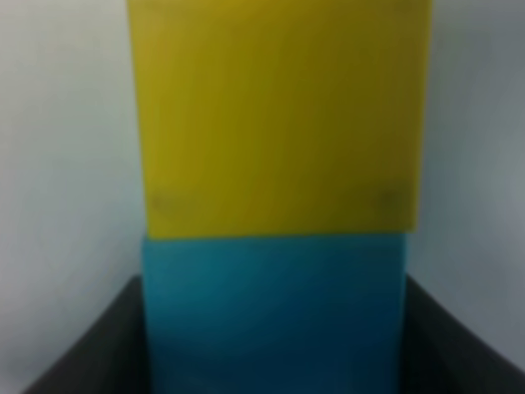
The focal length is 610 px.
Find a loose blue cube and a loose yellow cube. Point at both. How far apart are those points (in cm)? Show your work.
Loose blue cube: pixel (275, 315), depth: about 10.2 cm
Loose yellow cube: pixel (280, 93), depth: about 9.1 cm
Difference across the image: about 3.6 cm
Depth difference = 10.2 - 9.1 = 1.1 cm
Distance = sqrt(difference across the image^2 + depth difference^2) = sqrt(3.6^2 + 1.1^2) = 3.8 cm
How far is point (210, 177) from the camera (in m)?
0.094
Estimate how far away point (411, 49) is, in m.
0.091
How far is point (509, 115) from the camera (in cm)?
13.3
